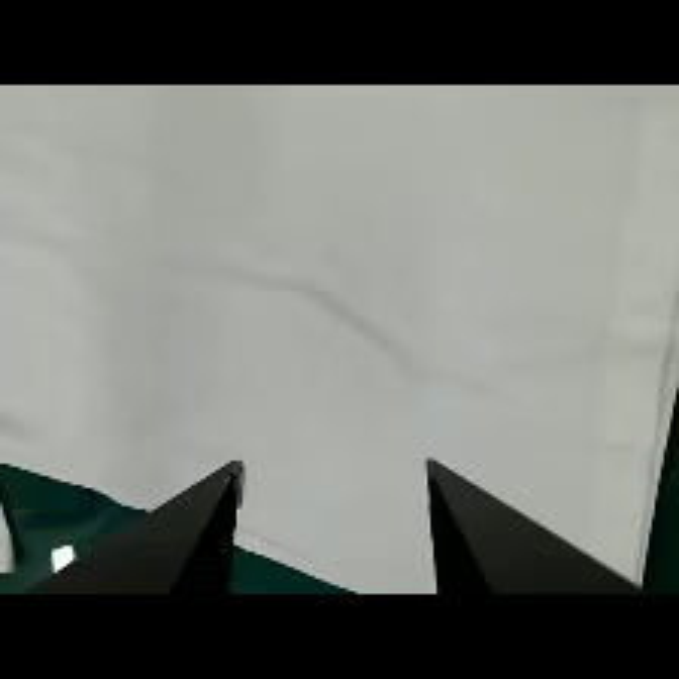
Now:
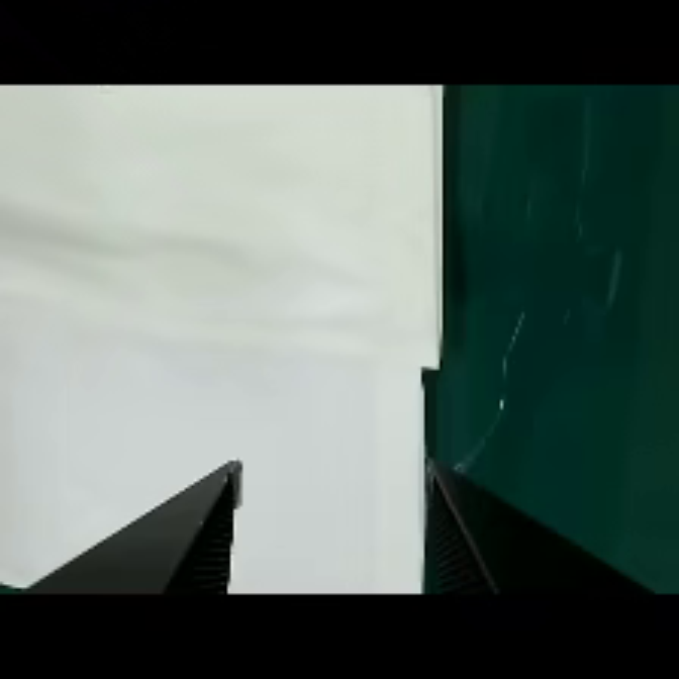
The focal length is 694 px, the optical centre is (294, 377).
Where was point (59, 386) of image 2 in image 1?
[242, 297]
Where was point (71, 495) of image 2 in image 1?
[241, 417]
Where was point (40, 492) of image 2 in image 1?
[211, 411]
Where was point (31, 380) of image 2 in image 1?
[215, 289]
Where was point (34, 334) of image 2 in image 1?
[224, 239]
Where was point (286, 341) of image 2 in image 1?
[507, 254]
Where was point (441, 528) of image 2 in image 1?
on the gripper
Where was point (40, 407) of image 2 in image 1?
[221, 319]
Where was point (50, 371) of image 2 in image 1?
[235, 279]
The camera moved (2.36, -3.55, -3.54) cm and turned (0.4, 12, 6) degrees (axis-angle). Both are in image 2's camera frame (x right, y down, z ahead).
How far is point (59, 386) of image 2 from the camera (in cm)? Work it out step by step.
Match in image 1: (242, 297)
Lens distortion: small
With the camera's turn undone = (242, 297) rotated by (-0.4, -12, -6) degrees = (83, 313)
Disparity in y = 313 − 386 = -73 px
Pixels from centre = 313 − 377 = -64 px
Depth = (focal length × move down − pixels from centre × move ahead) / disparity = (694 × (-3.55) − (-64) × (-3.54)) / (-73) = (-2463.7 − 226.56) / (-73) = -2690.26 / (-73) = 36.9 cm
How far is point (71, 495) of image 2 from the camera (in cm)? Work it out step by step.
Match in image 1: (241, 417)
Lens distortion: small
With the camera's turn undone = (241, 417) rotated by (-0.4, -12, -6) degrees = (95, 437)
Disparity in y = 437 − 495 = -58 px
Pixels from centre = 437 − 377 = 60 px
Depth = (focal length × move down − pixels from centre × move ahead) / disparity = (694 × (-3.55) − 60 × (-3.54)) / (-58) = (-2463.7 − (-212.4)) / (-58) = -2251.3 / (-58) = 38.8 cm
